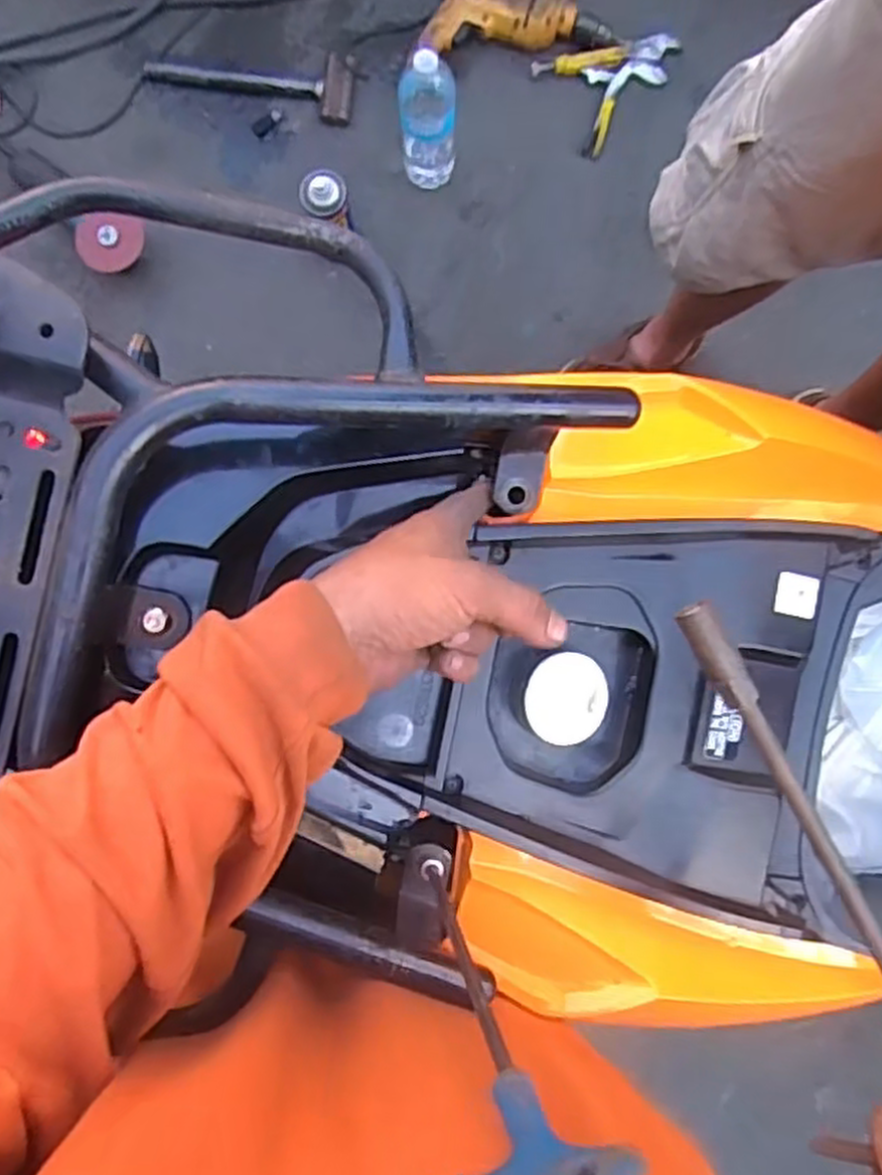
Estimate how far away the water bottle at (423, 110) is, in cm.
109.6
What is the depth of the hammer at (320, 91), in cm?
122.1
